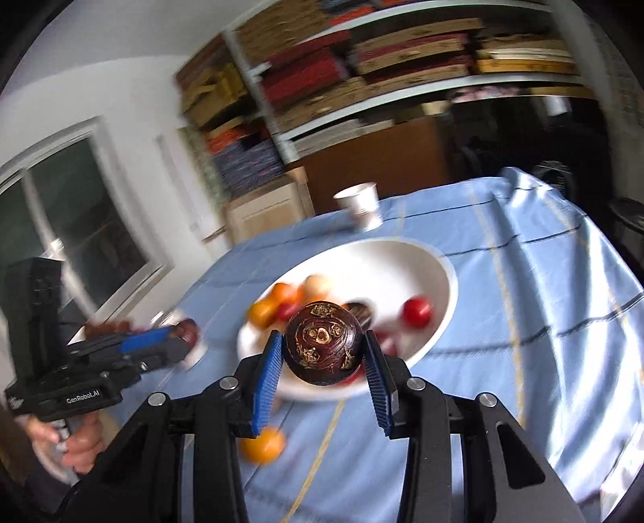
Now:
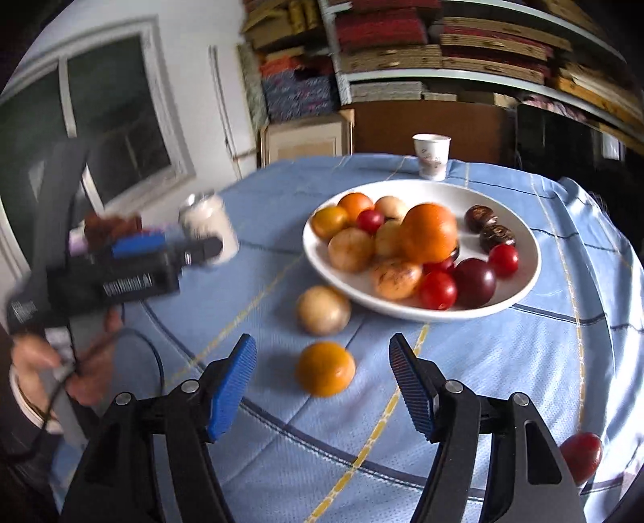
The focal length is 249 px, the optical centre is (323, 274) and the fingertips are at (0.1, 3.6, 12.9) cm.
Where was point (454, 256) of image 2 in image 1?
[367, 323]
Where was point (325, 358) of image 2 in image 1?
[263, 438]
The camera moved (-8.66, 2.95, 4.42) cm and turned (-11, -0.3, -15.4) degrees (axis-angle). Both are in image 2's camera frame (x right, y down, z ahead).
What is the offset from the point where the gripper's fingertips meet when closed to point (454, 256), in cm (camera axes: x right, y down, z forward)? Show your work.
In image 1: (367, 323)
Lens distortion: too large to triangulate
Depth by eye ≈ 21.1 cm
Right of the camera ≈ 12.3 cm
Down from the camera ≈ -1.7 cm
From the fingertips = (right, down, depth) - fingertips = (12.3, -1.7, 21.1) - (0.1, 3.6, 12.9) = (12.2, -5.3, 8.2) cm
Is that point where the fingertips would close? no
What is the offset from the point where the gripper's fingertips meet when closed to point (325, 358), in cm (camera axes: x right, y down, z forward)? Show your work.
In image 1: (263, 438)
Lens distortion: too large to triangulate
Depth by eye ≈ 14.9 cm
Right of the camera ≈ 0.1 cm
Down from the camera ≈ 5.3 cm
From the fingertips = (right, down, depth) - fingertips = (0.1, 5.3, 14.9) - (0.1, 3.6, 12.9) = (0.0, 1.7, 2.0) cm
Is that point where the fingertips would close? no
